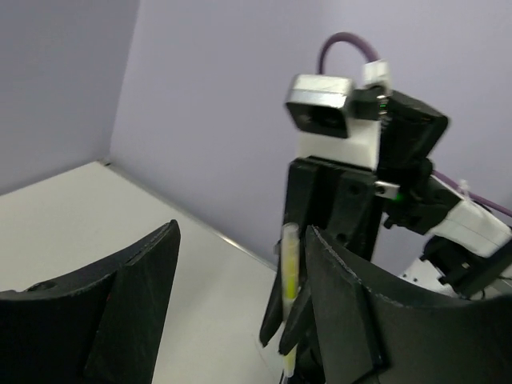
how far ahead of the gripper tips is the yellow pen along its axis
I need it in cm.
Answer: 1.3 cm
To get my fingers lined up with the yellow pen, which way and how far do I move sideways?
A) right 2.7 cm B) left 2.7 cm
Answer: A
